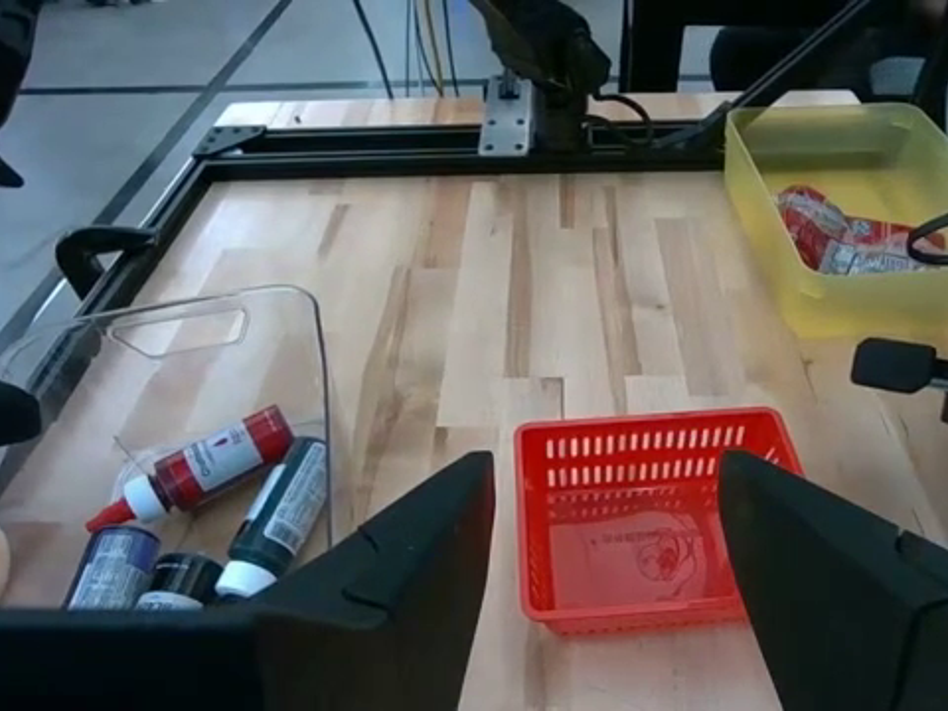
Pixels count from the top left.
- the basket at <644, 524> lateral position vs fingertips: 4.5 cm right
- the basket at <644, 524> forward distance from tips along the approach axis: 22.7 cm
